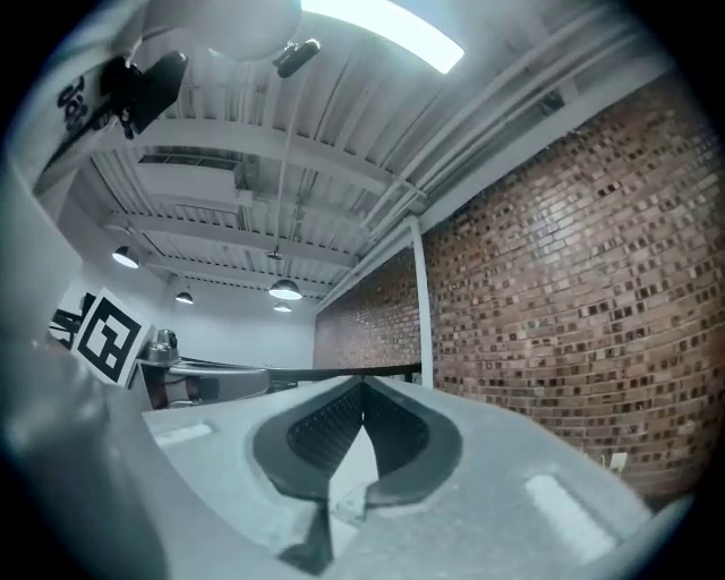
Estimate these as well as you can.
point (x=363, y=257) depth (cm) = 361
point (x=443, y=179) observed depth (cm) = 173
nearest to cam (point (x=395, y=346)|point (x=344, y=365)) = point (x=395, y=346)
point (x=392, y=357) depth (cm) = 207
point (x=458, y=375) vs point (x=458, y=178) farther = point (x=458, y=178)
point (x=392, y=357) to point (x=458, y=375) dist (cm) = 96
